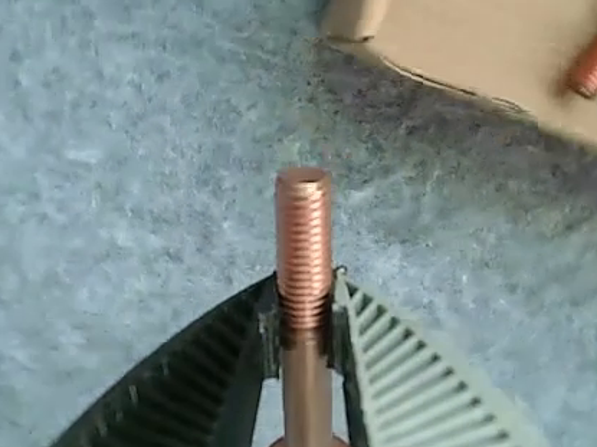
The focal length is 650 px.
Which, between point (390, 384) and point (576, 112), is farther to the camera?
point (576, 112)

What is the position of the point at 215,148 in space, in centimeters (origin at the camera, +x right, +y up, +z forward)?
(-2.4, 2.1, 18.5)

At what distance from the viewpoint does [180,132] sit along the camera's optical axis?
182mm

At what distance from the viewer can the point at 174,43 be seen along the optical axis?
6.97 inches

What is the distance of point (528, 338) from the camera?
0.693ft

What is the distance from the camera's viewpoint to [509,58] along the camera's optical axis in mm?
188

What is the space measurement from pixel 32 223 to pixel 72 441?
0.108m

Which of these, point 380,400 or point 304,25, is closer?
point 380,400

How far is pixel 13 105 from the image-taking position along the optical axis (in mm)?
175

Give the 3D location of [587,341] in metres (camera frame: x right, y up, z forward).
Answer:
(0.095, -0.039, 0.214)

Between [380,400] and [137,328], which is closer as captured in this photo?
[380,400]

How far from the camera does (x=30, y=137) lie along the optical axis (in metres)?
0.177

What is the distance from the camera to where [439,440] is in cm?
8.9

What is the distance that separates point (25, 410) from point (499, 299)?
148 millimetres

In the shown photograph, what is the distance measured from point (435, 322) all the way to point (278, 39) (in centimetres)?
9.9

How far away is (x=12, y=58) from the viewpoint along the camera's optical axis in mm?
173

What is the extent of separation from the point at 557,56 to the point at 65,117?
14.2 centimetres

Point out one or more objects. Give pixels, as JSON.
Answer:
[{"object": "copper bolt", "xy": [301, 220]}]
